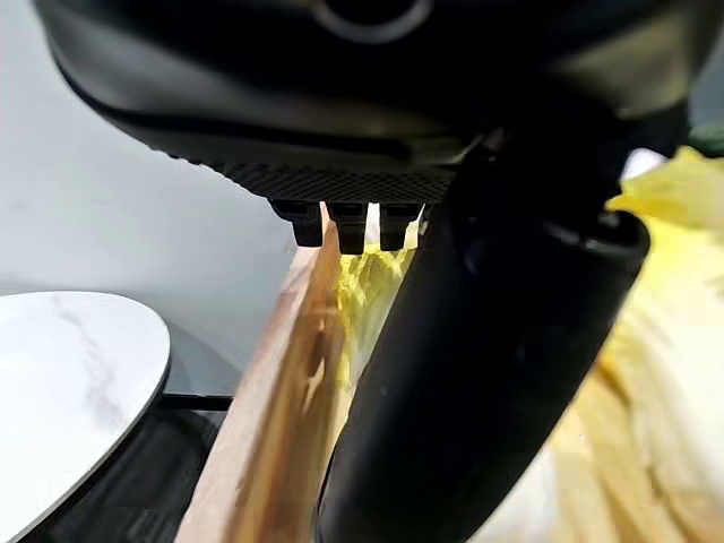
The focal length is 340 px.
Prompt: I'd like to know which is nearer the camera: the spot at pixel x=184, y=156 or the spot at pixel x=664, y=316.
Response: spot at pixel x=184, y=156

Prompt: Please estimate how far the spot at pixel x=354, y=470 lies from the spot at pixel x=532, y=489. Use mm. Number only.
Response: 83

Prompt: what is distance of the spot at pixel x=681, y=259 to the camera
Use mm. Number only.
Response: 163

